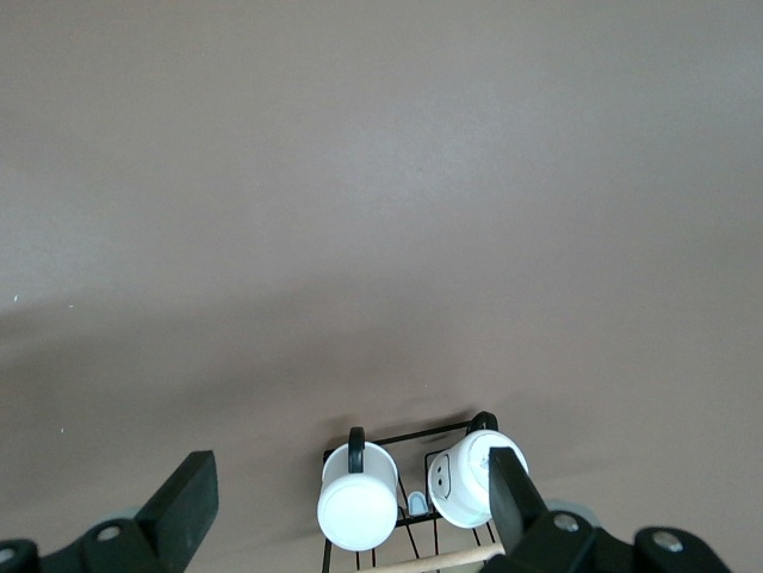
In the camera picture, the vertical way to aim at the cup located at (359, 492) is down.
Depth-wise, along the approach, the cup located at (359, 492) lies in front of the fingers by thirty centimetres.
